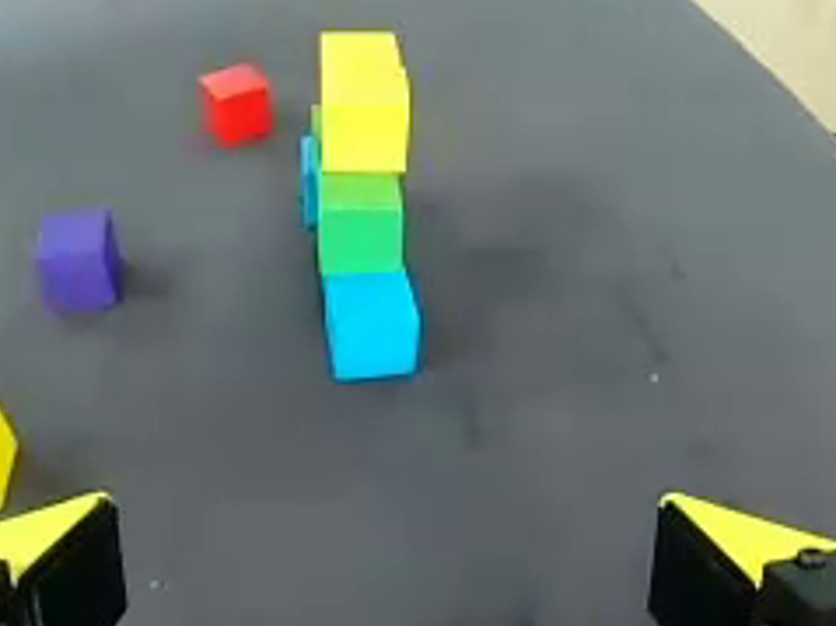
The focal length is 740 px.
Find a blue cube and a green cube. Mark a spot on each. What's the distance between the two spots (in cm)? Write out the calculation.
Blue cube: pixel (372, 316), depth ~ 26.1 cm
Green cube: pixel (358, 211), depth ~ 25.9 cm
Offset across the image ~ 3.7 cm
Depth offset = 26.1 - 25.9 = 0.2 cm
Straight-line distance = sqrt(offset across the image**2 + depth offset**2) = sqrt(3.7**2 + 0.2**2) = 3.7 cm
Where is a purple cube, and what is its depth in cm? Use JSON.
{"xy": [78, 257], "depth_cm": 27.3}
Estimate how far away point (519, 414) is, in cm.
26.3
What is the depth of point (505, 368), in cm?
27.9
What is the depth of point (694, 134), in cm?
43.0
